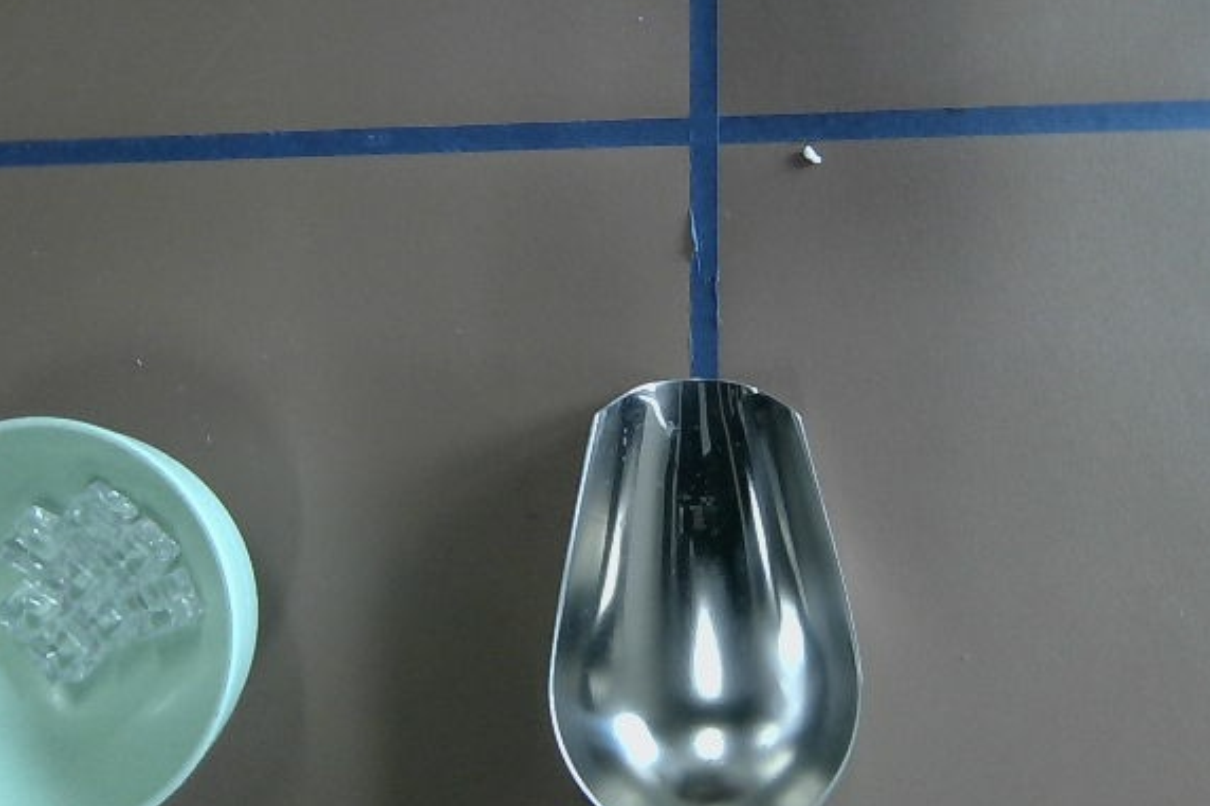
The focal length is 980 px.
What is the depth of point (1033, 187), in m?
0.344
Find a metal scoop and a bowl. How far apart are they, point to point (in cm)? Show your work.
Metal scoop: at (705, 625), depth ≈ 31.6 cm
Bowl: at (155, 756), depth ≈ 34.0 cm
Offset in the image plane ≈ 19.7 cm
Depth offset = 34.0 − 31.6 = 2.4 cm
Distance = √(offset in the image plane² + depth offset²) = √(19.7² + 2.4²) = 19.8 cm
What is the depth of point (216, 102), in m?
0.372
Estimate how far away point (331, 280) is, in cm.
36.6
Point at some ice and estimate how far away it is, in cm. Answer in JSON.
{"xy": [94, 587], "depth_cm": 36.1}
